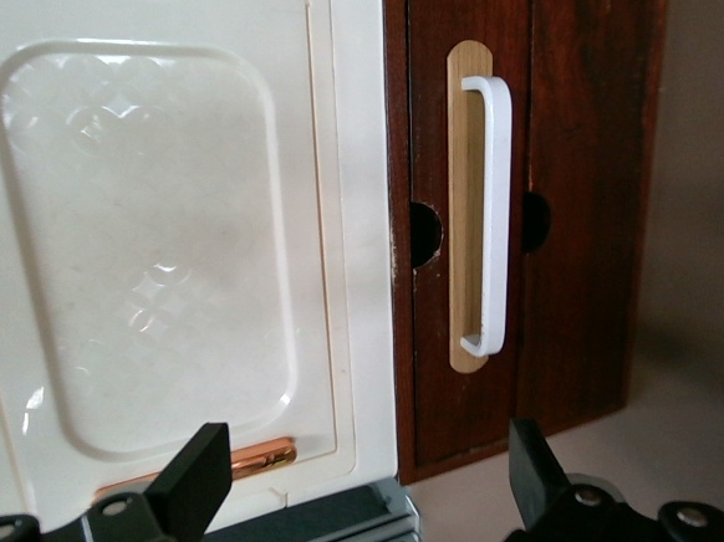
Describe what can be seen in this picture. A glossy white panel with a raised rounded border and a copper-coloured pull sits on the left, beside a dark reddish-brown wooden unit. The wooden unit has a white handle on a pale wooden backing and dark rounded cutouts. Two black gripper fingers reach in from the bottom edge.
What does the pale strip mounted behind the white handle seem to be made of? It seems to be made of wood.
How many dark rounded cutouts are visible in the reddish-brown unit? Two cutouts
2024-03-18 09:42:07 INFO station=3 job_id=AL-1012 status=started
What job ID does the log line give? AL-1012
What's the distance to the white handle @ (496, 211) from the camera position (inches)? Approximately 10.6 in
